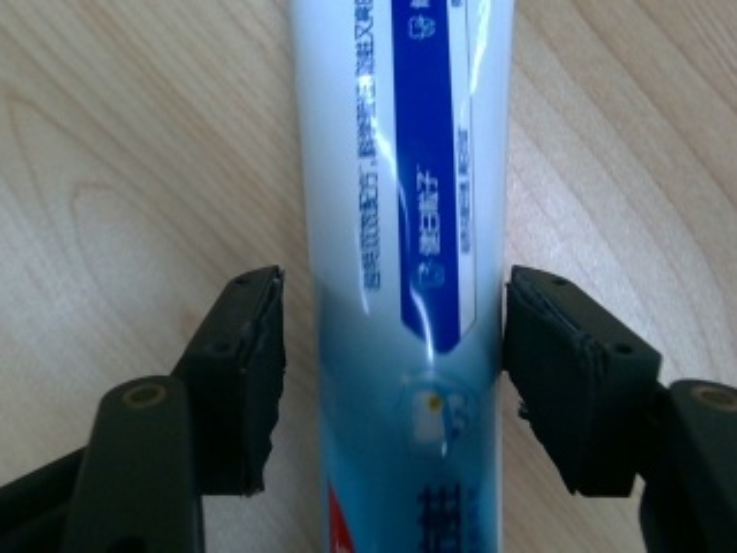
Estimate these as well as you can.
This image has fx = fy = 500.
Depth reading at pixel (277, 436)? Tell me briefly. Around 12.6 cm.
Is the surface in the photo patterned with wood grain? Yes, it has a light wood grain pattern.
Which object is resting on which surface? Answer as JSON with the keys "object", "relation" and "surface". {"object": "tube", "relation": "on", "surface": "wooden surface"}
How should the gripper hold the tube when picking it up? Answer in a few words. Gently by its sides, without squeezing hard.
